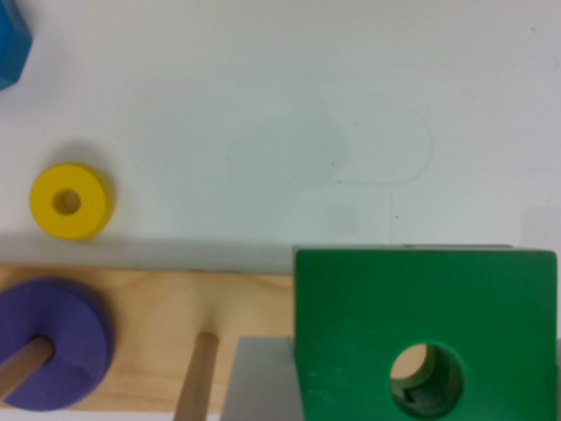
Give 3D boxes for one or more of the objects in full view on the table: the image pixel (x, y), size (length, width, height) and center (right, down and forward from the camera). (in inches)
yellow ring: [92, 211]; [1.8, 1.8, 0.7]; [-4.9, -0.2, 13.0] in

